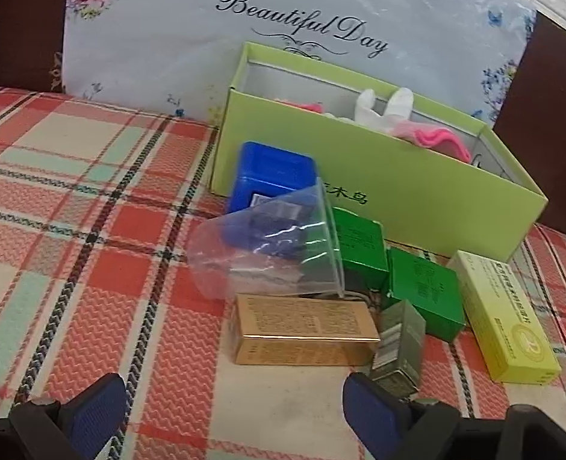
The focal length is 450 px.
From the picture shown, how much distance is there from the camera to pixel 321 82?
0.447 meters

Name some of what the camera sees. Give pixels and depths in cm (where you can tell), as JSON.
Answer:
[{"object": "clear plastic cup", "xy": [270, 248]}, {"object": "gold rectangular carton", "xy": [303, 338], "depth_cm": 23.2}]

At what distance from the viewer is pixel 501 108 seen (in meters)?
0.467

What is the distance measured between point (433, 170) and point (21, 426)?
1.044ft

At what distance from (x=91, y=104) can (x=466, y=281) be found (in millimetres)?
401

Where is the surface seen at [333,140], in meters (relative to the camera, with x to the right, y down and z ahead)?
(0.037, -0.065, 0.318)

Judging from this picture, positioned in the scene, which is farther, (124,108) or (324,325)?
(124,108)

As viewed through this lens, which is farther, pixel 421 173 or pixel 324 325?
pixel 421 173

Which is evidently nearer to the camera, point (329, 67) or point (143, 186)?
point (143, 186)

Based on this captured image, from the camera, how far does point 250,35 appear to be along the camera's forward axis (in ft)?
1.390

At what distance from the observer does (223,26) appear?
41.6cm

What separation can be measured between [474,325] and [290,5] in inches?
13.19

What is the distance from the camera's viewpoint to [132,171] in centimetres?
34.3

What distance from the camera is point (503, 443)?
76 mm

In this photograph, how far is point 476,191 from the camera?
339 mm

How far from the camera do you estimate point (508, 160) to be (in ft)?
1.338

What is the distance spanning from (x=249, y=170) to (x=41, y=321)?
0.510 feet

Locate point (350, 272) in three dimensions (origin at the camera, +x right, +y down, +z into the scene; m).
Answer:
(0.043, 0.027, 0.284)
